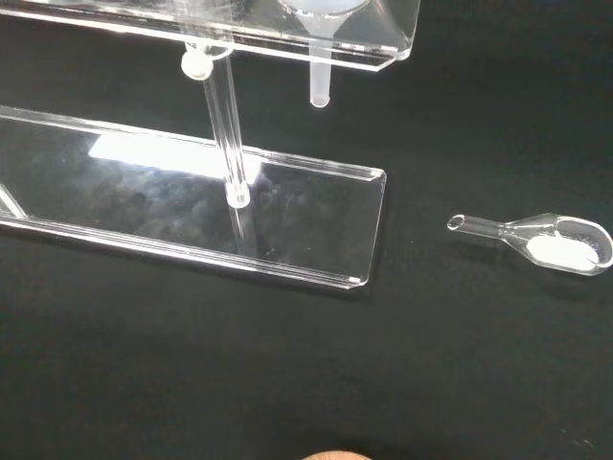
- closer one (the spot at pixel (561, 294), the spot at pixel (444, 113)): the spot at pixel (561, 294)
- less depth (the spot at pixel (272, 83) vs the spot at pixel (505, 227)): the spot at pixel (505, 227)
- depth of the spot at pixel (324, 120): 0.457 m
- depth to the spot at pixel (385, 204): 0.415 m
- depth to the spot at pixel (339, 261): 0.389 m
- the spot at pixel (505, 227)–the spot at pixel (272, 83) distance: 0.216 m
